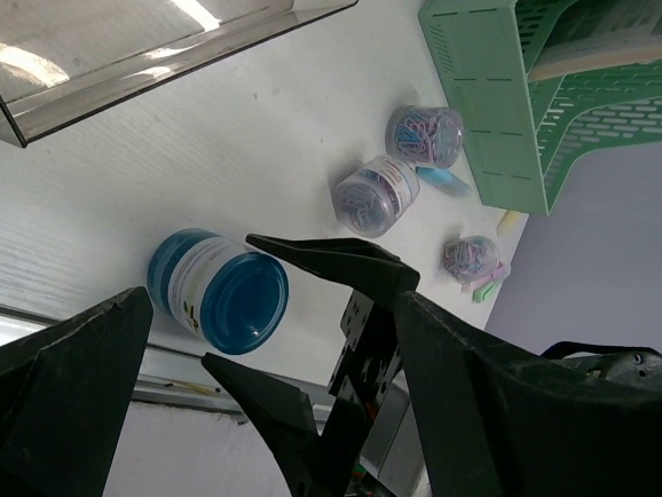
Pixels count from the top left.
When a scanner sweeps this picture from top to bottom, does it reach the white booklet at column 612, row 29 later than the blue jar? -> no
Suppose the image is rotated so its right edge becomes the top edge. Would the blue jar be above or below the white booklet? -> below
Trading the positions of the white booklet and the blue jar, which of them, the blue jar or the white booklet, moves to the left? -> the white booklet
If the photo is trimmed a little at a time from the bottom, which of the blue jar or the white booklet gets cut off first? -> the blue jar
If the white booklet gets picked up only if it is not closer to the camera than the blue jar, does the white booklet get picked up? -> yes
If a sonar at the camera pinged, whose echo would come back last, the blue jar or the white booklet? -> the white booklet
